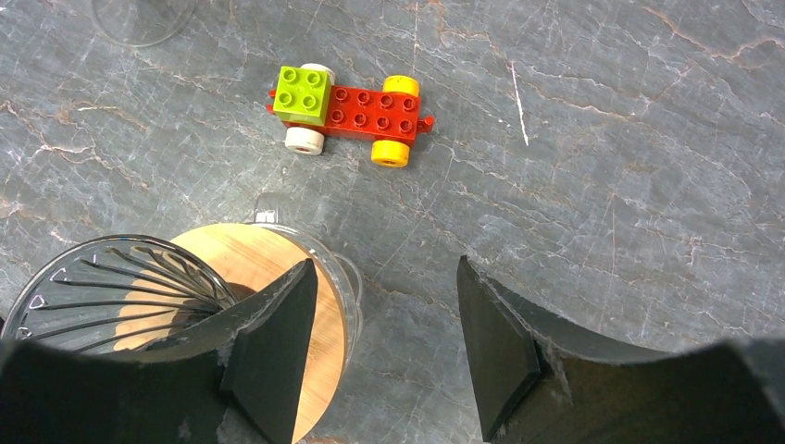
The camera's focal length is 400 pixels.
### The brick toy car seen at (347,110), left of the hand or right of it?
Left.

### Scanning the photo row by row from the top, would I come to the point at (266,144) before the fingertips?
Yes.

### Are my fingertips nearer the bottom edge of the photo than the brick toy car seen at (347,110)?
Yes.

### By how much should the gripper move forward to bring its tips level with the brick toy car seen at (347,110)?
6.2 inches.

